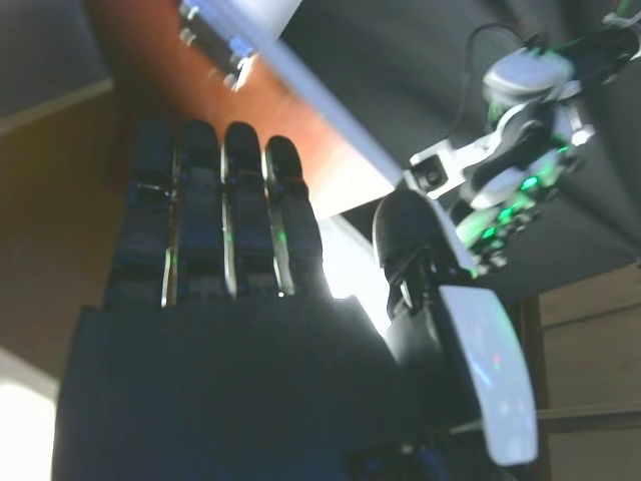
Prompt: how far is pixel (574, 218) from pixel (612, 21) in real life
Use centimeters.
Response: ~47.5 cm

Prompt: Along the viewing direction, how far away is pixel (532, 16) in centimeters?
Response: ~56.5 cm

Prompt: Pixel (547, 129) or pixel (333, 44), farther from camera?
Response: pixel (333, 44)

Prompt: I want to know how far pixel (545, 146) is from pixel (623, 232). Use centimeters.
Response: ~70.7 cm

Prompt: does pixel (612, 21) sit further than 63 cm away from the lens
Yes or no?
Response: no

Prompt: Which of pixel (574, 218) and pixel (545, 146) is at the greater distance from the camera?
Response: pixel (574, 218)

